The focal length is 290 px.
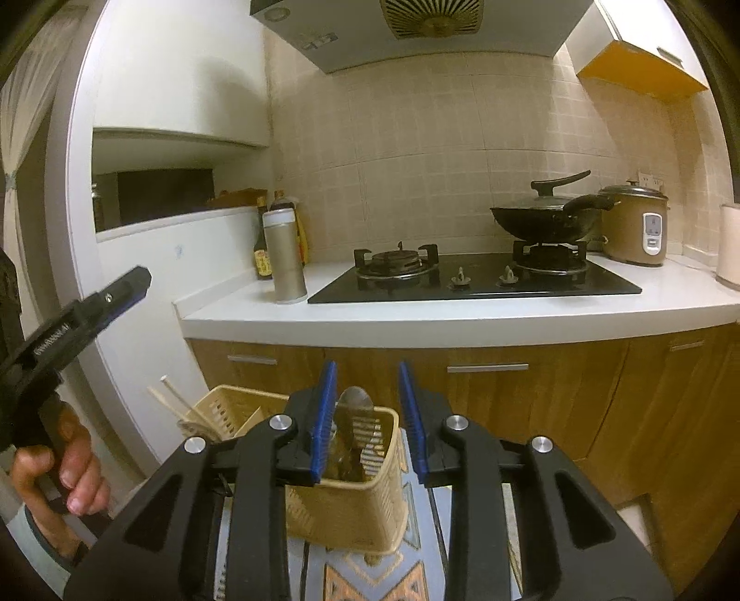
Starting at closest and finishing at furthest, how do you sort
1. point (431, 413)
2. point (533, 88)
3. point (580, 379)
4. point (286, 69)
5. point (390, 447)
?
point (431, 413) → point (390, 447) → point (580, 379) → point (533, 88) → point (286, 69)

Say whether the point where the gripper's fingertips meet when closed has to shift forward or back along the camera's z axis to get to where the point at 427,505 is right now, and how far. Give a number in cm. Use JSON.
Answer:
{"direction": "forward", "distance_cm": 10.8}

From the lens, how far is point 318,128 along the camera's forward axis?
0.923m

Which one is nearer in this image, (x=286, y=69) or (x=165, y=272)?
(x=165, y=272)

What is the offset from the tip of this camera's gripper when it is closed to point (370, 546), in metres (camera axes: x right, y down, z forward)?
(0.000, 0.184, 0.056)

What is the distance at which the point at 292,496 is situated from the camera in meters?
0.164

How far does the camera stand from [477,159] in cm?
82.9

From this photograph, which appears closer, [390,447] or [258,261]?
[390,447]

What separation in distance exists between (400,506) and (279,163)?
45.40 inches

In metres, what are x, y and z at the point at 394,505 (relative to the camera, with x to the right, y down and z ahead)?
(0.021, 0.168, 0.191)

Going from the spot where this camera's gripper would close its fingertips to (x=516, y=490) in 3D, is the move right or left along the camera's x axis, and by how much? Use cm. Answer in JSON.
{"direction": "right", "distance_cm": 4.3}

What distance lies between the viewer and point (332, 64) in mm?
767

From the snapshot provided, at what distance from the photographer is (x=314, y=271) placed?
0.928 meters

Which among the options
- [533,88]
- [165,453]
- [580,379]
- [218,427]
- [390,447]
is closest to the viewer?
[390,447]

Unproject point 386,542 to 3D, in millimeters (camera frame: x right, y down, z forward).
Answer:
(15, 210, 181)

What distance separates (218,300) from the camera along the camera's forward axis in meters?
0.731

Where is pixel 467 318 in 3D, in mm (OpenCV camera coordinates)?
(150, 26, 418)

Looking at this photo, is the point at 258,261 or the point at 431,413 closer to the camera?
the point at 431,413

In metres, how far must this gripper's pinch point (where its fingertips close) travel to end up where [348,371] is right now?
0.405

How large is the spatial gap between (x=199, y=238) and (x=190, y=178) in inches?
20.53

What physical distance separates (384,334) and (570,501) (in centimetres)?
41.9

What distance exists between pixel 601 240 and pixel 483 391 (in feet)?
2.326

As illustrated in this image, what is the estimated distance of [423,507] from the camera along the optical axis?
0.235 m

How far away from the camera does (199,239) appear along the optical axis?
677 mm

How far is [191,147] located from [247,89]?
0.327 m

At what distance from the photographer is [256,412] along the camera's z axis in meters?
0.237

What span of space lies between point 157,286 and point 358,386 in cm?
52.4
